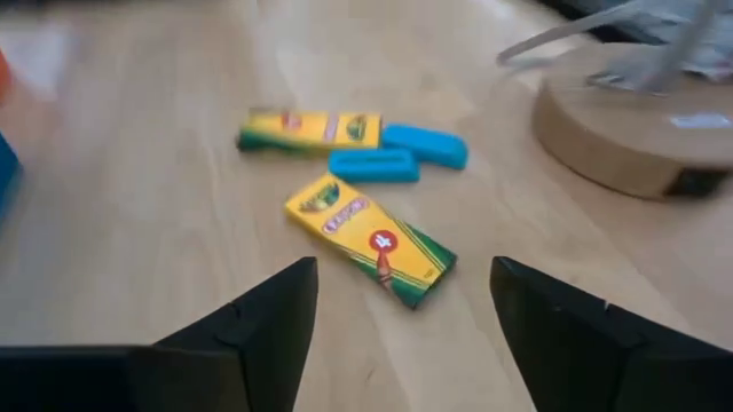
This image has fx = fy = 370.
Q1. In 3D, how far are the fingertips from the blue eraser at (436, 147)? Measure in centimetres. Roughly is fine.
A1. 15cm, roughly.

Q2. In 3D, how far are the fingertips from the yellow crayon box at (403, 259)? Measure in centimetres. Roughly is fine.
A2. 8cm, roughly.

